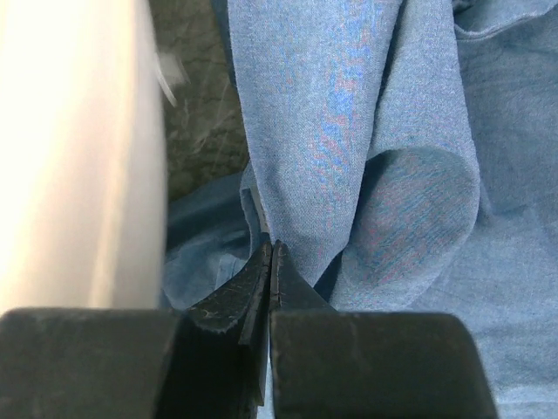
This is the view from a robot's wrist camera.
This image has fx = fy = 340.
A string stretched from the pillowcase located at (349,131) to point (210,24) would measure 127 millimetres.
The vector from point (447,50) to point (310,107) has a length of 63 millimetres.
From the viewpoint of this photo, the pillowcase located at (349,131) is 148 millimetres away.
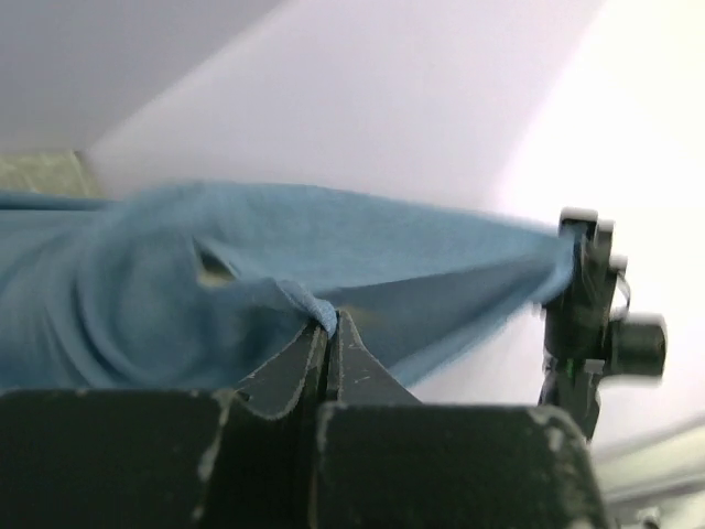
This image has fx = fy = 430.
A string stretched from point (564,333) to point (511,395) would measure 436 millimetres.
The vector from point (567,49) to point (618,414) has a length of 689 millimetres.
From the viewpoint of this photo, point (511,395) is 872 millimetres away.
